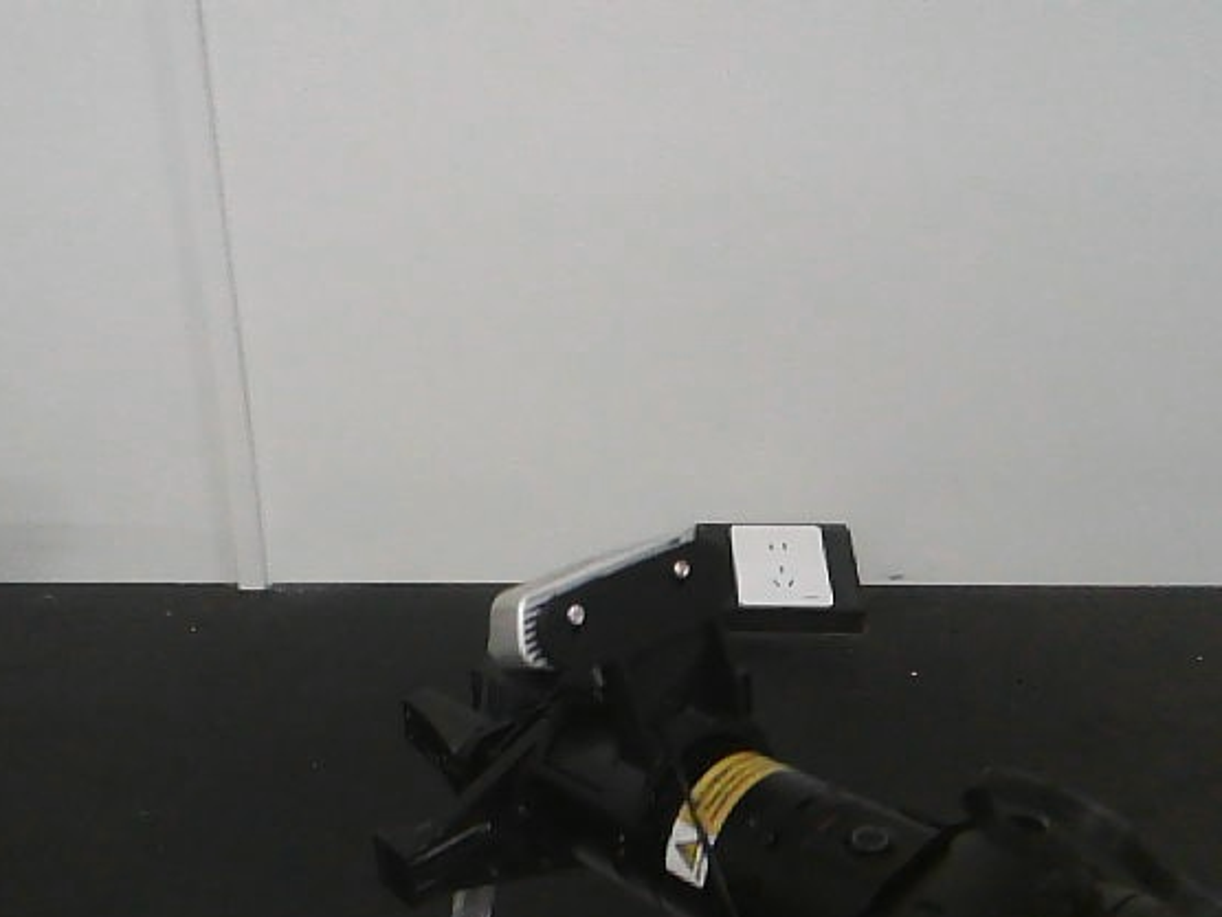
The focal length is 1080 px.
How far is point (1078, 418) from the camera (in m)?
1.000
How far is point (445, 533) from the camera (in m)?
1.062
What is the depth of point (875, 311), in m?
0.964
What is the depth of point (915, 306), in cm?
96.5
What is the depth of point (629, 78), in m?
0.884
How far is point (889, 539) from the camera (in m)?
1.058
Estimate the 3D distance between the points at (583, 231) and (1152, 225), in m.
0.486
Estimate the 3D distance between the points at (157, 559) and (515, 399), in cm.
39.6
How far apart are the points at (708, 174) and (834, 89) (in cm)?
11.9
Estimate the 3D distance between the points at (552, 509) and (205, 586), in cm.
35.4
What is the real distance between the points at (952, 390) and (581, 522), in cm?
36.5
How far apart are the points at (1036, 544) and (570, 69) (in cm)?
63.1
